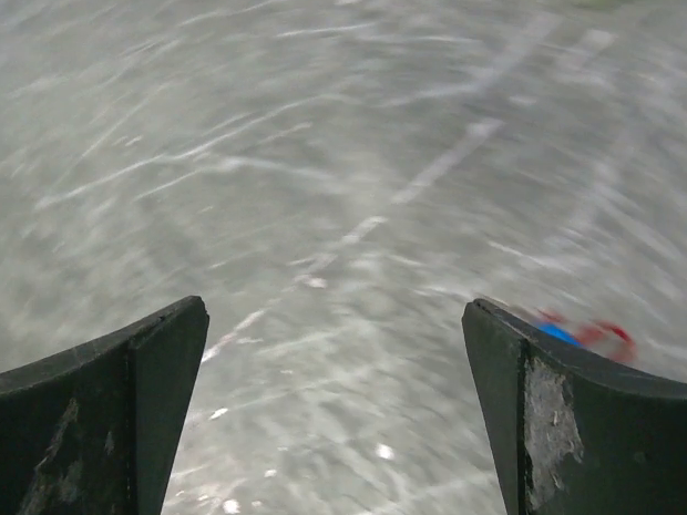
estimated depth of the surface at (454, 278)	11.0 in
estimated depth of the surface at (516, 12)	13.6 in
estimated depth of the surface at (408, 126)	12.8 in
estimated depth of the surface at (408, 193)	12.0 in
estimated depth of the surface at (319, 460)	10.0 in
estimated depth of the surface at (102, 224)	13.3 in
